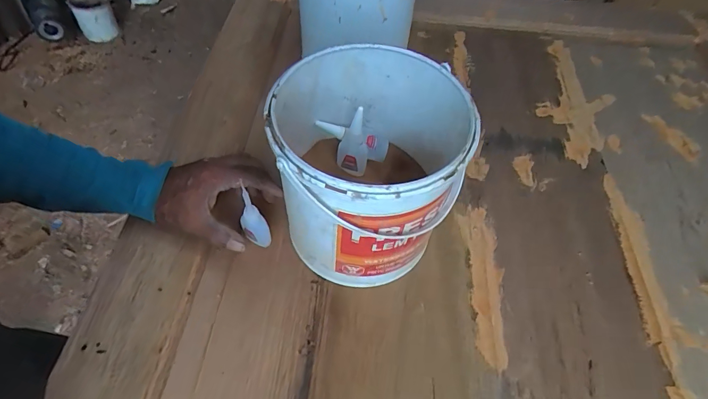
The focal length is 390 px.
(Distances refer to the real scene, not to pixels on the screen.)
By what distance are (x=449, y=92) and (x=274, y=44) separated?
0.56 m

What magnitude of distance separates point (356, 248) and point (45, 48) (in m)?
2.31

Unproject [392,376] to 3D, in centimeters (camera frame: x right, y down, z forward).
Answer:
(3.9, 17.8, 38.9)

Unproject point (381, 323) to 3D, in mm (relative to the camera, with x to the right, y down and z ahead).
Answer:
(30, 134, 418)

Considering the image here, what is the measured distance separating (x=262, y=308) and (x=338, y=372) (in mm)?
103

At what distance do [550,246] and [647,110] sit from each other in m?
0.36

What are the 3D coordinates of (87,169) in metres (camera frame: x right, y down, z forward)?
(-0.285, -0.032, 0.414)

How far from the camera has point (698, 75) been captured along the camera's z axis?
722 mm

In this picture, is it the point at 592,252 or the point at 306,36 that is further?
the point at 306,36

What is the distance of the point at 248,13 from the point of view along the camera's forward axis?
31.90 inches

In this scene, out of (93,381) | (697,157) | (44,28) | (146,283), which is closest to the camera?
(93,381)

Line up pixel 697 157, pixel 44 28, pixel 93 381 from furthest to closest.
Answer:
pixel 44 28 > pixel 697 157 > pixel 93 381

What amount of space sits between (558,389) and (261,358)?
0.30 metres

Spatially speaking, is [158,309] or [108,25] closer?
[158,309]

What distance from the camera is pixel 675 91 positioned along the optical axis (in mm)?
693

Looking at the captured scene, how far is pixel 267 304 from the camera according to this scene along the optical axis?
0.42 meters

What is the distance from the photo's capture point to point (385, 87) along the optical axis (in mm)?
419

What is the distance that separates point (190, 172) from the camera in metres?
0.43

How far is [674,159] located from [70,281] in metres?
1.67

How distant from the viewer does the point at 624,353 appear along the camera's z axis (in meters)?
0.41

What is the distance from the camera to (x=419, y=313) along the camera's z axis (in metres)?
0.42

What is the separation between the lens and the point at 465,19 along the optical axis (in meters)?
0.76

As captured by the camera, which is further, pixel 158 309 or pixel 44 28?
pixel 44 28
